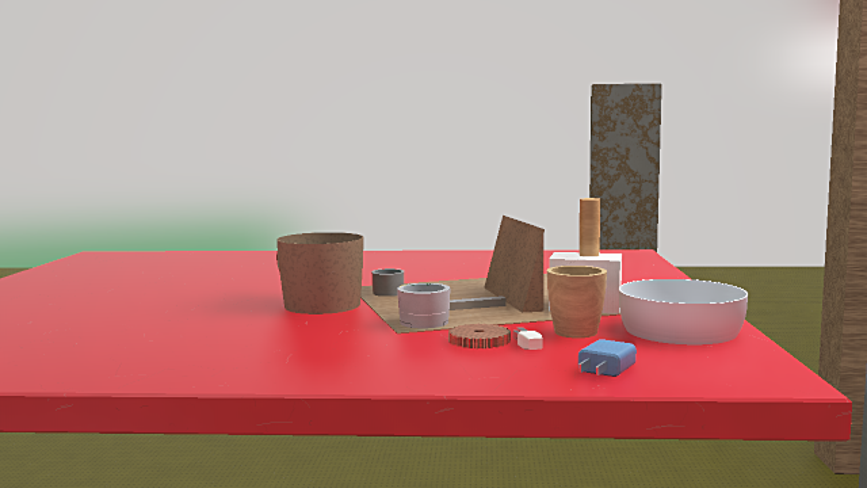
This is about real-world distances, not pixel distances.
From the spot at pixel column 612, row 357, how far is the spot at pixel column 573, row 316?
About 105 mm
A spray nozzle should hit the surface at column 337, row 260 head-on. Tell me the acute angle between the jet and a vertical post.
About 87 deg
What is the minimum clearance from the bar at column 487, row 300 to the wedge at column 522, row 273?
About 5 mm
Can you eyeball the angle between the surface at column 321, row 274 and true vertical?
About 4 deg
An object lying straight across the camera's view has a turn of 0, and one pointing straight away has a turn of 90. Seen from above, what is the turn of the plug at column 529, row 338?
About 73 deg
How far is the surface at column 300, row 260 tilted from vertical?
About 3 deg
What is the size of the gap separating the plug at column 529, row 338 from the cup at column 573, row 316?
About 30 mm
